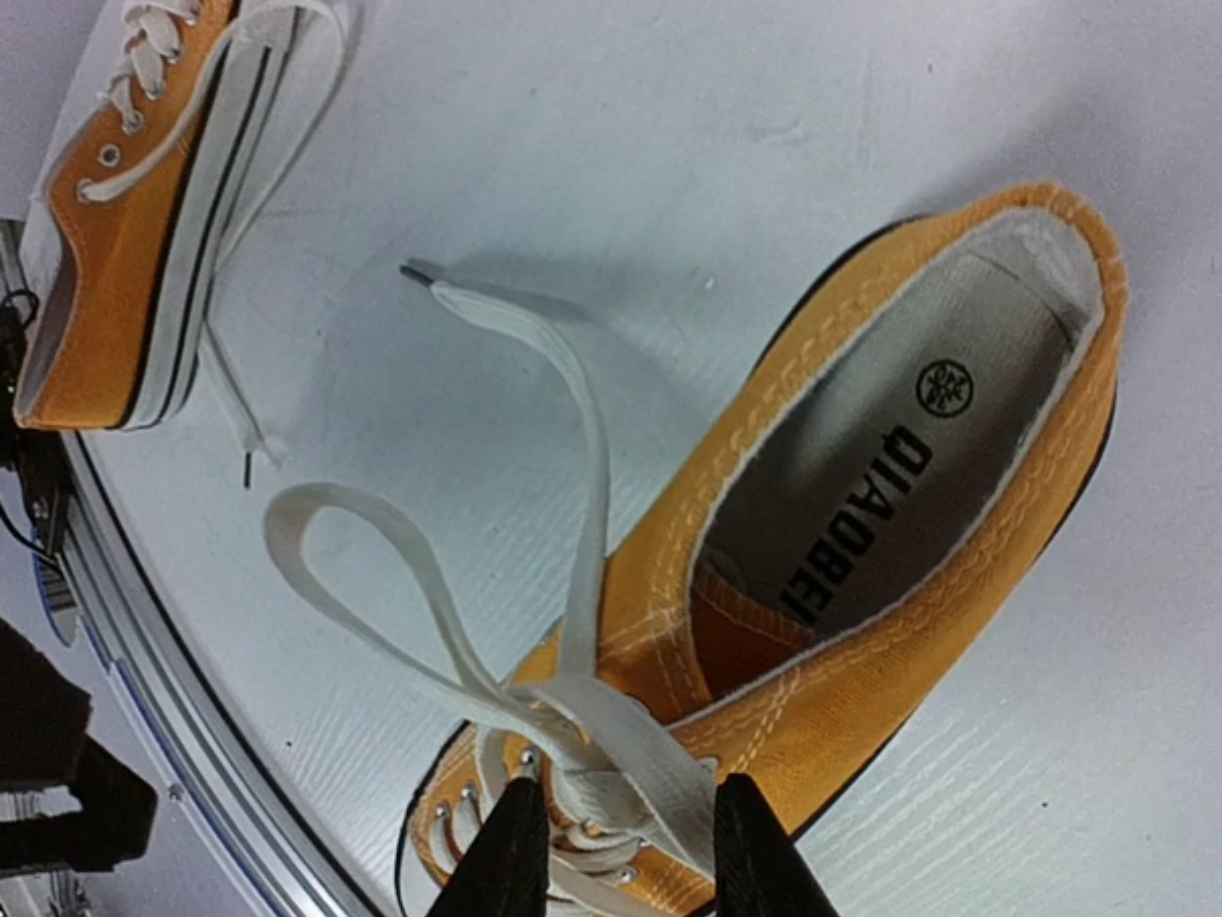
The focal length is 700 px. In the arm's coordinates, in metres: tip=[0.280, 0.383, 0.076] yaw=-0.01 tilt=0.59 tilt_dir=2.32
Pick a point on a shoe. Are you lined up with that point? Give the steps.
Shoe: pixel (905, 448)
Going straight down, the gripper lands at: (665, 779)
Offset right in the image ≈ 0.031 m
Offset up in the image ≈ 0.049 m
Image right, in the arm's axes = (cos(yaw), sin(yaw)) = (cos(-0.01), sin(-0.01)) = (1.000, -0.010)
Image up, in the arm's axes = (-sin(yaw), cos(yaw)) = (0.010, 1.000)
Move = offset right * image right + offset up * image up = 0.031 * (1.000, -0.010) + 0.049 * (0.010, 1.000) = (0.031, 0.049) m
Target = tip + move = (0.280, 0.383) + (0.031, 0.049) = (0.311, 0.432) m
Length of the move = sqrt(0.031^2 + 0.049^2) = 0.058 m
Lined up (within 0.02 m)? 0.058 >= 0.02, so no
